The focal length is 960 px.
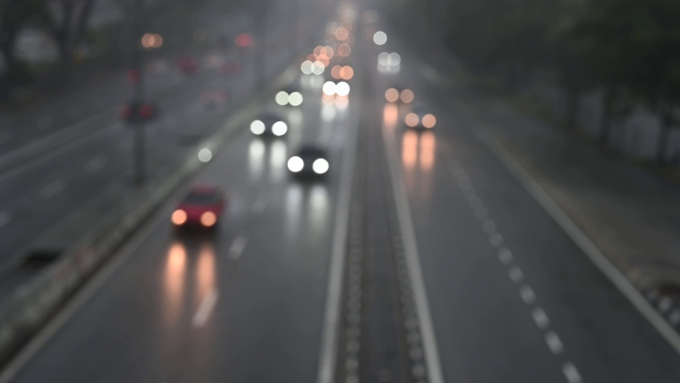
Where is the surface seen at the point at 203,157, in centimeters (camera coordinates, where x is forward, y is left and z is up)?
(4766, 678, 168)

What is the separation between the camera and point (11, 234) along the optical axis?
100 feet

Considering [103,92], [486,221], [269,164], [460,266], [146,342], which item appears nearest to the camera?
[146,342]

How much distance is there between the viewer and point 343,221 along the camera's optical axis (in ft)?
114

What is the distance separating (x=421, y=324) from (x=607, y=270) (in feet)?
30.9

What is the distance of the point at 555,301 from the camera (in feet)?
83.4

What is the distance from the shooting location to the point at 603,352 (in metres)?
21.3

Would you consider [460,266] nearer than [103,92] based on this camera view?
Yes

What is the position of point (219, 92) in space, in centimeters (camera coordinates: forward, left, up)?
(7612, 956, 783)

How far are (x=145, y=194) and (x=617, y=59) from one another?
25.8 metres

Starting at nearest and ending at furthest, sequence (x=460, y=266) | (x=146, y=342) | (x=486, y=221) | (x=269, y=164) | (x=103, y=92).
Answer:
1. (x=146, y=342)
2. (x=460, y=266)
3. (x=486, y=221)
4. (x=269, y=164)
5. (x=103, y=92)

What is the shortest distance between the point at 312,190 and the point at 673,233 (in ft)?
48.6

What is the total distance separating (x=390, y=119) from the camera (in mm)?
69188

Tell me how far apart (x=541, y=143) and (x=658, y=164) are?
8.59 metres

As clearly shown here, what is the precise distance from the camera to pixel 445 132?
6238cm

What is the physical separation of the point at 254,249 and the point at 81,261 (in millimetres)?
6094

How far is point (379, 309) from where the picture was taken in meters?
23.9

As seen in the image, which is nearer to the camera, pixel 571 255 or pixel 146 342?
pixel 146 342

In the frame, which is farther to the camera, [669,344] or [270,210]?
[270,210]

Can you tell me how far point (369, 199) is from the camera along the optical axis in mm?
40312

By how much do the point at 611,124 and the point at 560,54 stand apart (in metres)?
6.72

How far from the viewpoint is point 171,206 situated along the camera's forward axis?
121ft

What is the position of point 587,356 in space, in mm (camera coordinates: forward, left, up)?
(20953, -5422, -3609)
